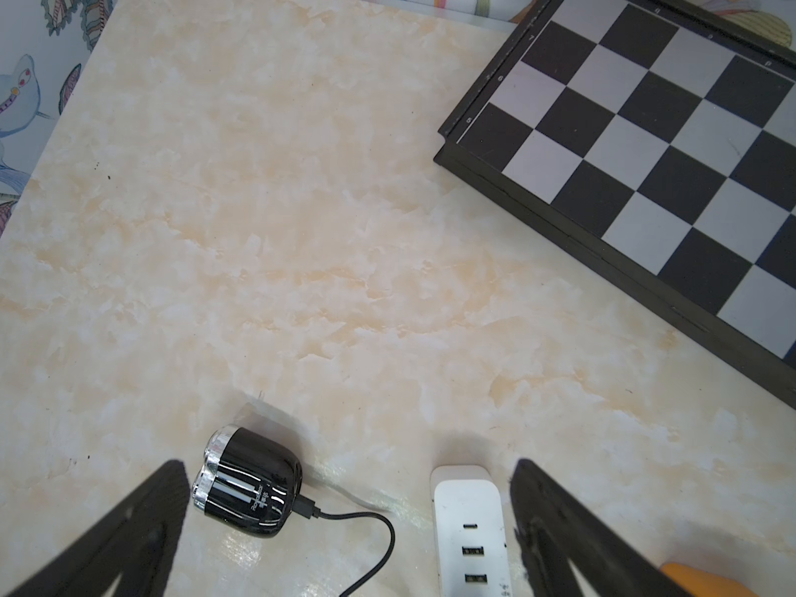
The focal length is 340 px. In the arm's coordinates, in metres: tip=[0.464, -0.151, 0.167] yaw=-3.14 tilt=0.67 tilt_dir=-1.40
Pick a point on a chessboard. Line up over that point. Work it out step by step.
Chessboard: pixel (652, 155)
Spot straight below the gripper: (378, 407)
Gap right in the image ≈ 0.176 m
Gap up in the image ≈ 0.147 m
Image right, in the arm's axes = (cos(yaw), sin(yaw)) = (cos(-3.14), sin(-3.14)) = (-1.000, -0.002)
Image up, in the arm's axes = (-sin(yaw), cos(yaw)) = (0.002, -1.000)
Move = gap right · image right + gap up · image up = 0.176 · (-1.000, -0.002) + 0.147 · (0.002, -1.000) = (-0.176, -0.147) m
New position = tip + move = (0.464, -0.151) + (-0.176, -0.147) = (0.288, -0.298) m
Length of the move = √((-0.176)² + (-0.147)²) = 0.229 m
Lined up already (within 0.02 m)? 0.229 ≥ 0.02, so no
